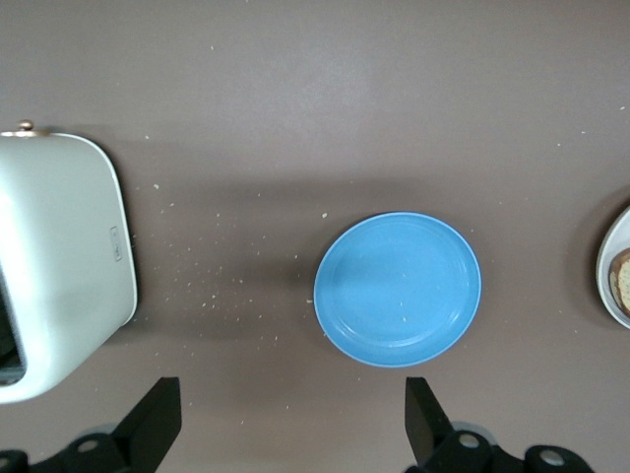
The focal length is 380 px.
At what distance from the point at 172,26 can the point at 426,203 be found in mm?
335

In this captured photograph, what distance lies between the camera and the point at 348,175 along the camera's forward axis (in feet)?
1.433

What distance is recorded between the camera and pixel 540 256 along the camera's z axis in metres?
0.467

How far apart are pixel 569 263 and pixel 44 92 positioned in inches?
25.13

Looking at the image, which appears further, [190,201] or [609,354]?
[609,354]

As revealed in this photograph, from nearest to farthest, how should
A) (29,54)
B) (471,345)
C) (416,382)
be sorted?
(416,382) → (29,54) → (471,345)

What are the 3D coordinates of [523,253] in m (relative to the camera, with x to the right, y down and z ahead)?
(0.251, 0.016, 0.466)

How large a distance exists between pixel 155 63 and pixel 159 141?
0.263 feet

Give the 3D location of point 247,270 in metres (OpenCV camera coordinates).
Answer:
(-0.087, 0.036, 0.467)

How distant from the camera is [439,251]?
1.489 ft

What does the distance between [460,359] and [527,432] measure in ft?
0.533

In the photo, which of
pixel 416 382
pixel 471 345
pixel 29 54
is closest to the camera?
pixel 416 382

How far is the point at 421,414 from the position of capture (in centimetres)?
12.4

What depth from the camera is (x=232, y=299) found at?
18.79 inches

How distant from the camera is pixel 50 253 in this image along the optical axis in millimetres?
311

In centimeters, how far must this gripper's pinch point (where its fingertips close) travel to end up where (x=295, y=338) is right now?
33.7

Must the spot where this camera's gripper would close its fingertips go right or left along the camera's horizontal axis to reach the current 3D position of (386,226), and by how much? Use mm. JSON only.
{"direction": "right", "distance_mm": 89}

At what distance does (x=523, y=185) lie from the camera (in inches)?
17.40

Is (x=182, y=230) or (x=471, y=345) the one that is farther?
(x=471, y=345)

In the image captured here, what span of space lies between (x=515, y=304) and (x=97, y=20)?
22.70 inches

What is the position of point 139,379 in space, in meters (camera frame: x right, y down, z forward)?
(-0.241, 0.187, 0.509)

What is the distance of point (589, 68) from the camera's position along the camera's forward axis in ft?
1.337

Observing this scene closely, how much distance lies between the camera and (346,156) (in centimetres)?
43.1

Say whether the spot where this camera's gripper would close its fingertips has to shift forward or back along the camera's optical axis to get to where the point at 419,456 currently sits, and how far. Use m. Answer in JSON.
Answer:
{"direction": "back", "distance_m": 0.040}

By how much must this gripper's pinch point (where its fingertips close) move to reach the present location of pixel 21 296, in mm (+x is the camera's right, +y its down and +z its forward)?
(-224, -19, 134)

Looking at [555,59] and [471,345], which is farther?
[471,345]

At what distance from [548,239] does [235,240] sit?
0.379 metres
